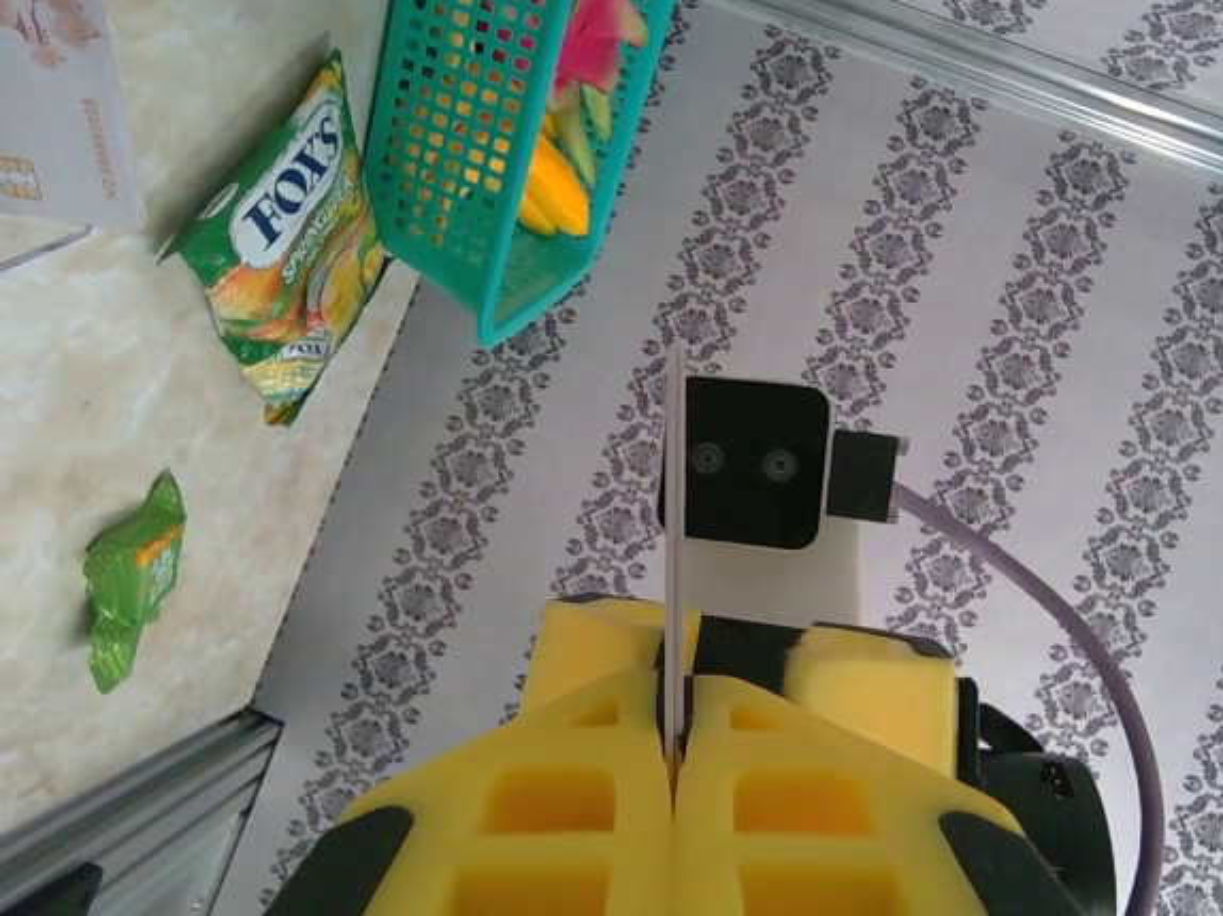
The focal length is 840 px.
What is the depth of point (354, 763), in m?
0.690
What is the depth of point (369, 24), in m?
0.440
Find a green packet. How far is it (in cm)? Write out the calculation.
Position in the image: (135, 554)
Opposite edges: (92, 643), (174, 482)
Apparent size = sqrt((174 - 92)^2 + (643 - 482)^2) = 181 px
Real size ≈ 8.0 cm
Depth = focal length * real size / apparent size = 840 * 8.0 / 181 = 37.1 cm
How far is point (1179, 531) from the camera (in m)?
0.691
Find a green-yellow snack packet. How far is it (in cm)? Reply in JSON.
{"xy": [282, 250], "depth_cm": 38.2}
